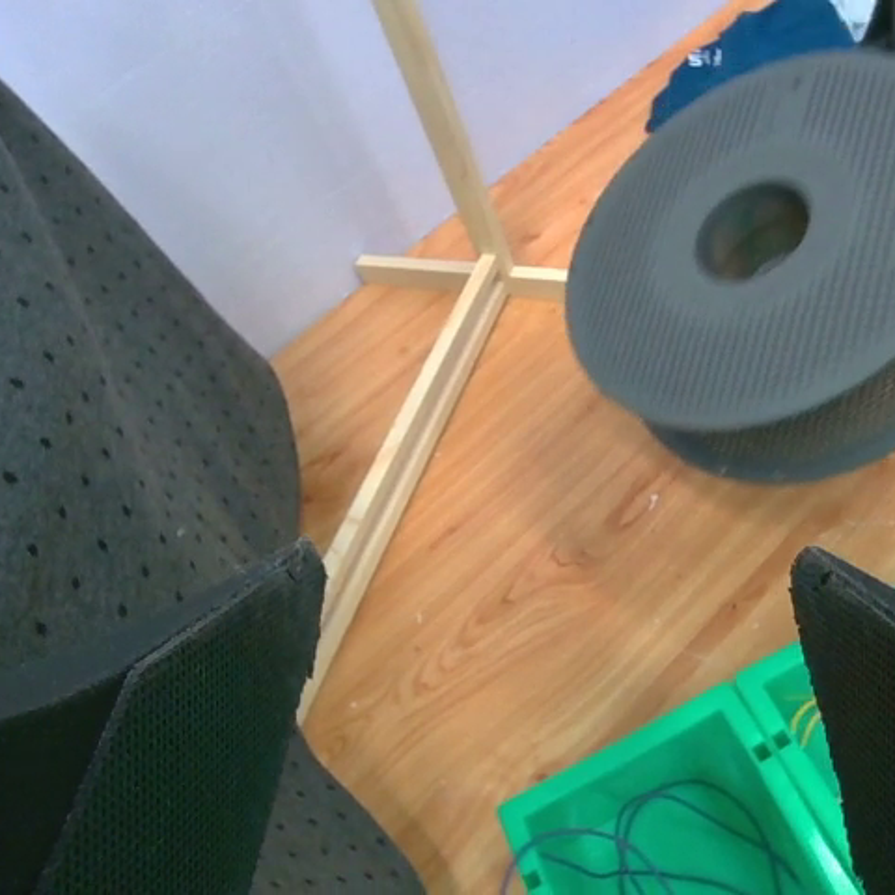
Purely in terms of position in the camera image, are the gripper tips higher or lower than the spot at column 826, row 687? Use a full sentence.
The gripper tips are higher in the camera image.
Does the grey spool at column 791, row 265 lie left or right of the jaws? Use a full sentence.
The grey spool at column 791, row 265 lies to the gripper's right.
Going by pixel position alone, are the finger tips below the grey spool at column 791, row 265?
Yes.
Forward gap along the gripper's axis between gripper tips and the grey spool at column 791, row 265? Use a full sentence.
Projected onto the approach axis, the distance from the fingertips to the grey spool at column 791, row 265 comes to 8.0 inches.
